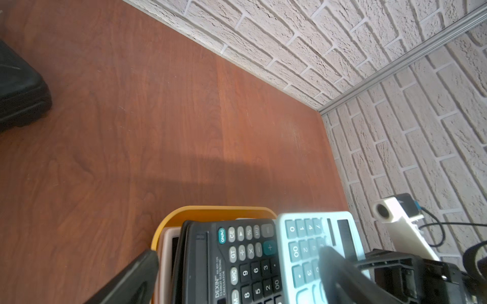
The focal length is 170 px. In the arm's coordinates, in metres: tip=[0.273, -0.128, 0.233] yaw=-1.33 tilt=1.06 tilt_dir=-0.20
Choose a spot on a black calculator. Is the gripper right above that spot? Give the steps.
Black calculator: at (237, 263)
Going straight down, the gripper lands at: (162, 247)
Offset right in the picture ≈ 0.077 m
Offset up in the picture ≈ -0.016 m
Picture right, in the arm's axes = (cos(yaw), sin(yaw)) = (cos(-1.33), sin(-1.33)) = (0.238, -0.971)
Picture up, in the arm's axes = (-sin(yaw), cos(yaw)) = (0.971, 0.238)
Move = offset right × picture right + offset up × picture up = 0.077 × (0.238, -0.971) + (-0.016) × (0.971, 0.238) = (0.003, -0.079) m
Goal = tip + move = (0.273, -0.128) + (0.003, -0.079) = (0.276, -0.207) m
Distance to move = √(0.003² + (-0.079)²) = 0.079 m
Lined up (within 0.02 m)? 0.079 ≥ 0.02, so no
